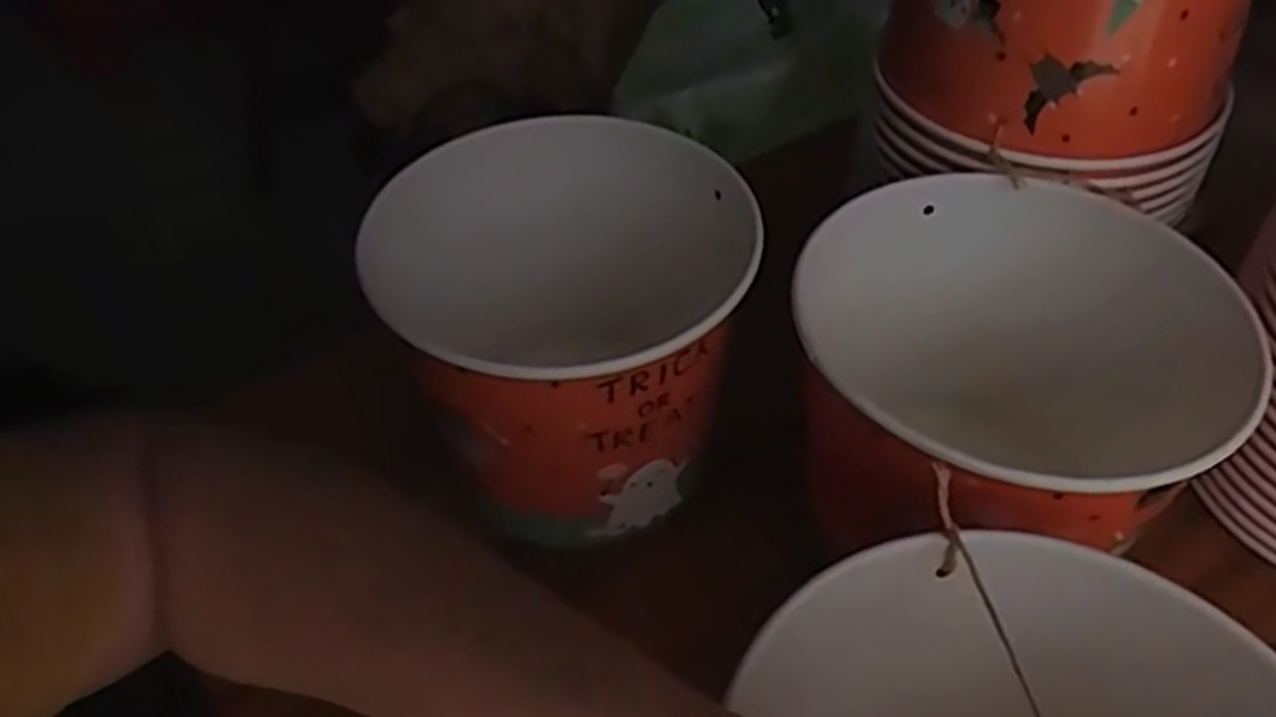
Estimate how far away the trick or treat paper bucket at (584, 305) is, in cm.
44.1
